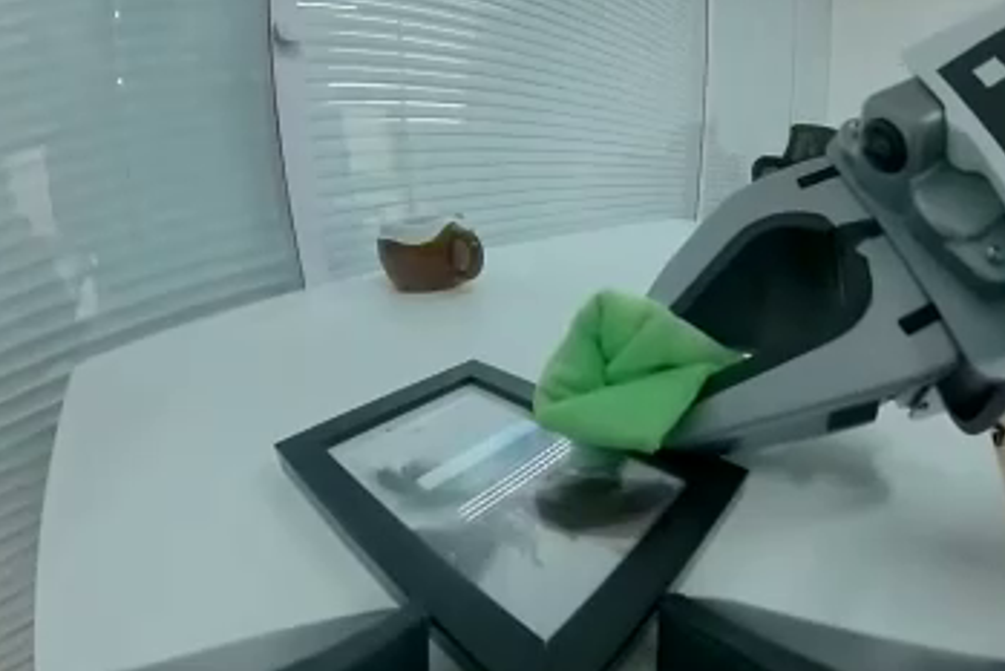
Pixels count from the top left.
To grasp the green cloth near (629,372), the gripper must open about 4.6 cm.
